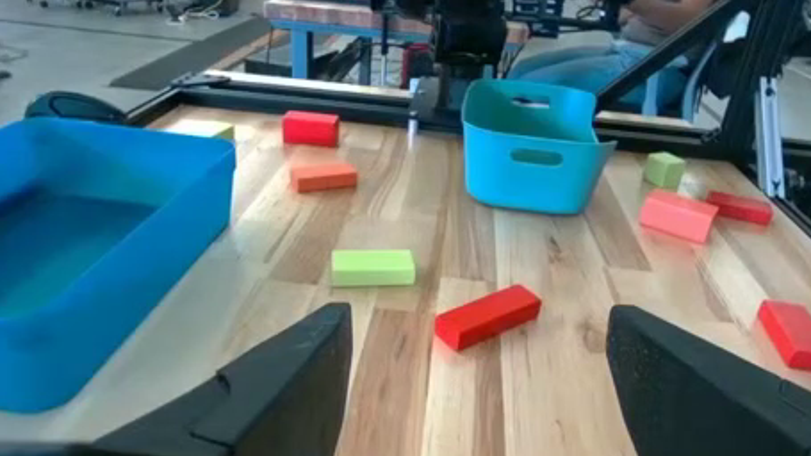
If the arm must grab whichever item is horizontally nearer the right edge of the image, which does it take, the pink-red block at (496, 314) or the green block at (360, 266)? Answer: the pink-red block
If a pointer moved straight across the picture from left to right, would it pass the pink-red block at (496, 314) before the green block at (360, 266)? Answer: no
